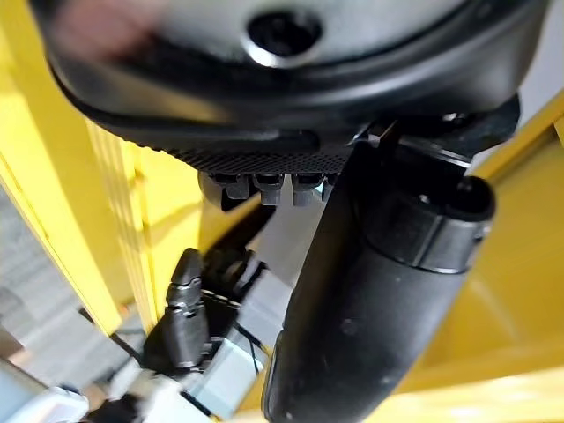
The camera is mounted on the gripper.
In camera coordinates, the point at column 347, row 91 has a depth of 1.7 in.
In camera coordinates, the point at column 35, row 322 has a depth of 41.3 in.
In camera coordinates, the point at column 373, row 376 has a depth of 2.7 in.
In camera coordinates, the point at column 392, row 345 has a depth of 2.5 in.
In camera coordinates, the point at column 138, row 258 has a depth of 16.1 in.
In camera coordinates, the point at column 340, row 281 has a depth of 2.3 in.
